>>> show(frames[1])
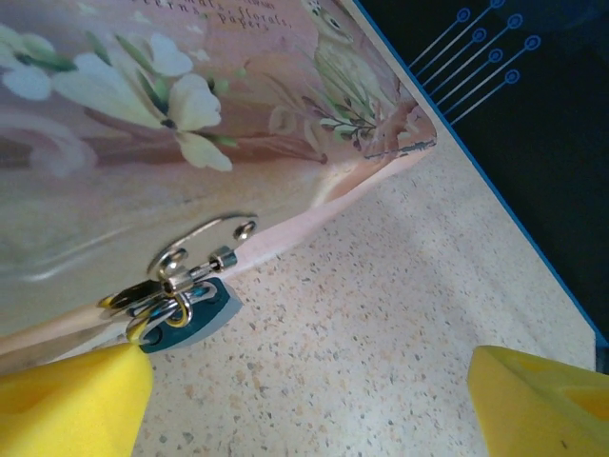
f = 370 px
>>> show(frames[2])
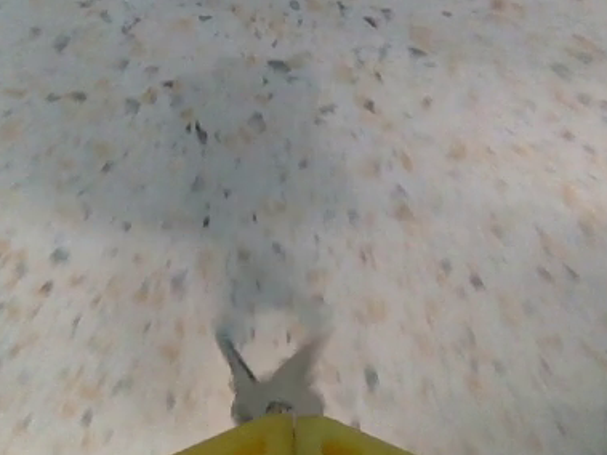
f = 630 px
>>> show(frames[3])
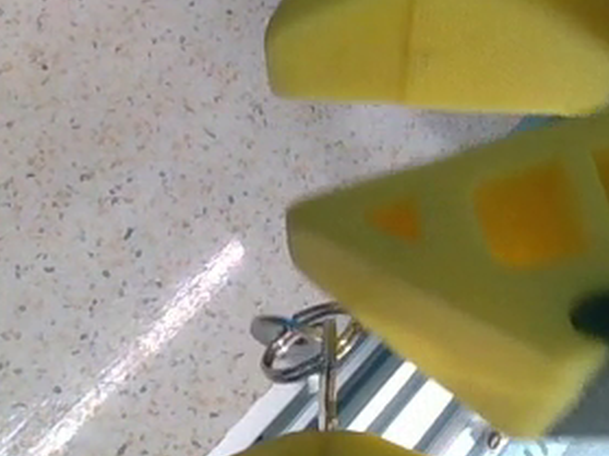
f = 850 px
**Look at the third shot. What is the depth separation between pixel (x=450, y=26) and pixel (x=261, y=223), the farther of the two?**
26.2 cm farther.

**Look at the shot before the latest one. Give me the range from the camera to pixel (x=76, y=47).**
It's roughly 11.5 cm from the lens.

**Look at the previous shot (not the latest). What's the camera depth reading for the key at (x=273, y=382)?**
That's 13.0 cm.

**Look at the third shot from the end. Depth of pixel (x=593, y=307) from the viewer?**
48.7 cm from the camera.

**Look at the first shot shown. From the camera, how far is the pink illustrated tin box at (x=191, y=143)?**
It's about 6.6 cm away.

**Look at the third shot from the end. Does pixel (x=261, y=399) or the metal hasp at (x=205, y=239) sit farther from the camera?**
Pixel (x=261, y=399) is further.

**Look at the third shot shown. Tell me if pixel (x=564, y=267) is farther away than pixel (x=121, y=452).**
no

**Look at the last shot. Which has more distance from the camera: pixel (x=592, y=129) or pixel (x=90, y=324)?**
It's pixel (x=90, y=324).

